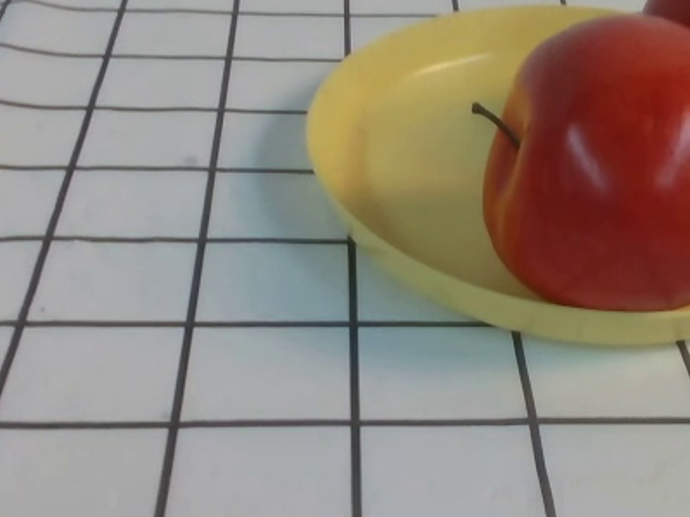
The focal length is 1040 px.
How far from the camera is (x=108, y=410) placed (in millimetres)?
279

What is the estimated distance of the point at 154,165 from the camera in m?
0.37

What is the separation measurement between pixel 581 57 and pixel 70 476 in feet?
0.55

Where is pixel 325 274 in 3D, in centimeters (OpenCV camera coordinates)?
(-0.6, 0.5, 32.3)

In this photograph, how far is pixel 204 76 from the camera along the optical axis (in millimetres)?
415

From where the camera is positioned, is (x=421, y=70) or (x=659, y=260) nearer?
(x=659, y=260)

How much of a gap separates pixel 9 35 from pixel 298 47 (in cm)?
11.6

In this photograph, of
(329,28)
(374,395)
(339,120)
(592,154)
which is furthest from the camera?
(329,28)

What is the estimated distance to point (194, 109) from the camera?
39.7 cm

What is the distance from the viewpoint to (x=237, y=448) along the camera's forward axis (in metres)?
0.27

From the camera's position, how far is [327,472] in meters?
0.26

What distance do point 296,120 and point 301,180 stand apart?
4.0cm

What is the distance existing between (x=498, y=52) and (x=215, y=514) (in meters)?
0.23

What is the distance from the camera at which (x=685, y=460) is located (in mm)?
263

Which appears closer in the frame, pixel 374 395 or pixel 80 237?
pixel 374 395

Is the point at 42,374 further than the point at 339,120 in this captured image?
No

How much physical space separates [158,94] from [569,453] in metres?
0.22

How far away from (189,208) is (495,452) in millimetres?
139

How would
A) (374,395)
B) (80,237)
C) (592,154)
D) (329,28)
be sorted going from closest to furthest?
(592,154), (374,395), (80,237), (329,28)

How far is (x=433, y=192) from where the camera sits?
0.35m

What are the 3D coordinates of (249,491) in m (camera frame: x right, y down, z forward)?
(-0.024, 0.058, 0.257)

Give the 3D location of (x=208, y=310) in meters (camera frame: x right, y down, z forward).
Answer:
(-0.040, 0.015, 0.309)

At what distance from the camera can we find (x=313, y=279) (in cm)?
32.0
